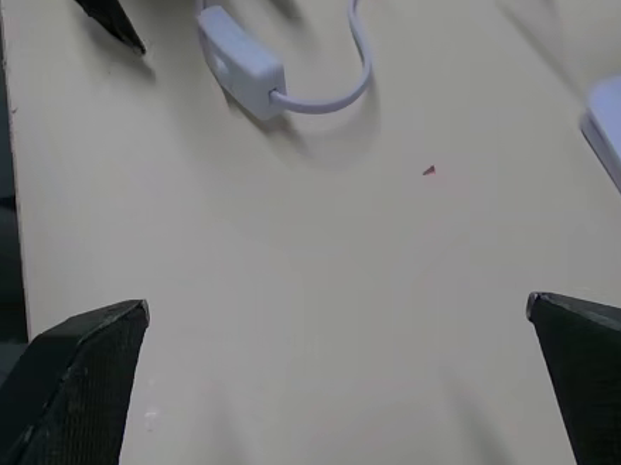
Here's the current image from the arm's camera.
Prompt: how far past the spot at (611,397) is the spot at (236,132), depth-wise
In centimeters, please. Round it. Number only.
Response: 17

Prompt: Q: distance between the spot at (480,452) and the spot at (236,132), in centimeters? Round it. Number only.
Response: 16

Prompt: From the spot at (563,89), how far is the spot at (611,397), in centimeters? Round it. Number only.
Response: 23

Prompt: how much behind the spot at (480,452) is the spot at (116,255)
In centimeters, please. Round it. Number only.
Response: 3

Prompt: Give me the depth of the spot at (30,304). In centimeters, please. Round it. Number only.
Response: 20

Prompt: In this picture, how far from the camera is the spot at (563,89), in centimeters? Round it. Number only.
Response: 27

